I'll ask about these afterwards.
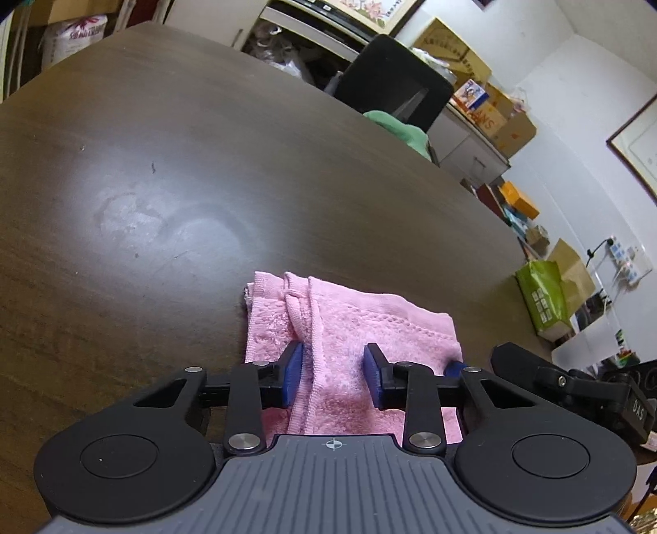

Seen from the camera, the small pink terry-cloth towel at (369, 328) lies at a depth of 6.8 inches.
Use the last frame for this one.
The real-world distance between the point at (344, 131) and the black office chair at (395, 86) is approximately 37.0 inches.
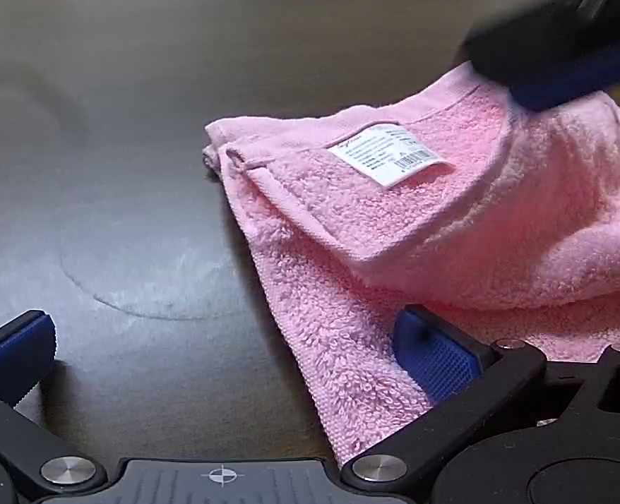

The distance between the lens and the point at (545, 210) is 6.4 inches.
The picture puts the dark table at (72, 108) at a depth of 9.6 inches.
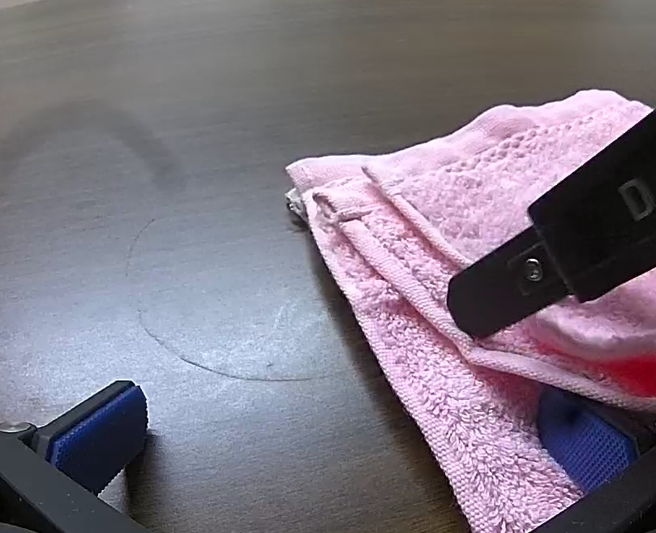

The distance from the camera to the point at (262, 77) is 12.8 inches.
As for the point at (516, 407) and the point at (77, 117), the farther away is the point at (77, 117).
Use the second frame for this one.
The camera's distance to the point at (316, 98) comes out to 10.7 inches.
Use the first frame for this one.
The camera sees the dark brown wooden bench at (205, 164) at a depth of 8.2 inches.
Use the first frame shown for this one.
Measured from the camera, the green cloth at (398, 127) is 43.1 inches away.
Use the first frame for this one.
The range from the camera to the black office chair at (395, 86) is 42.5 inches.
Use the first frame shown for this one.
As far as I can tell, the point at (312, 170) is 11.3 inches from the camera.
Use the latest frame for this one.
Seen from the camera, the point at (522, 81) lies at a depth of 12.9 inches.
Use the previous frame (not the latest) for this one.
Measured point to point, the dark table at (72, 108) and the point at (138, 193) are 3.4 inches apart.
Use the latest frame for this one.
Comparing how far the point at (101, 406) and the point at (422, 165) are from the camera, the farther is the point at (422, 165).
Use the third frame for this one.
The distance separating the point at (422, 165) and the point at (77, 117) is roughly 7.4 inches.
